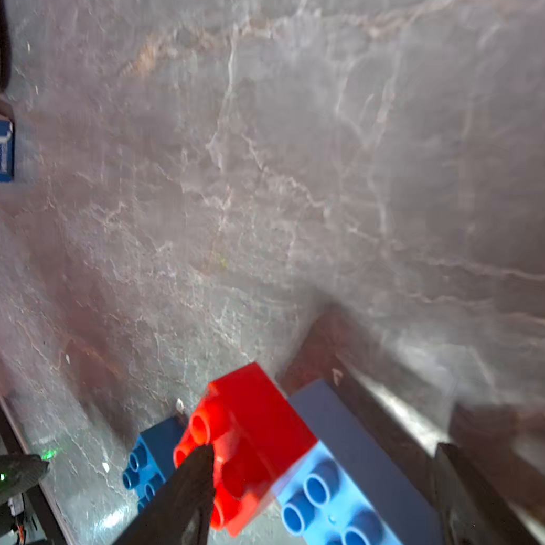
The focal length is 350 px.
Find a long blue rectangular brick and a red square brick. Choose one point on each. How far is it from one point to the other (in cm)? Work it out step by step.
Long blue rectangular brick: pixel (339, 509), depth ≈ 10.3 cm
Red square brick: pixel (256, 422), depth ≈ 10.7 cm
Gap across the image ≈ 3.3 cm
Depth gap = 10.7 − 10.3 = 0.4 cm
Straight-line distance = √(gap across the image² + depth gap²) = √(3.3² + 0.4²) = 3.3 cm
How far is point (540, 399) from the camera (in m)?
0.088
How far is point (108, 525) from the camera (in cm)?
25.4
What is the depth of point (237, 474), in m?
0.100
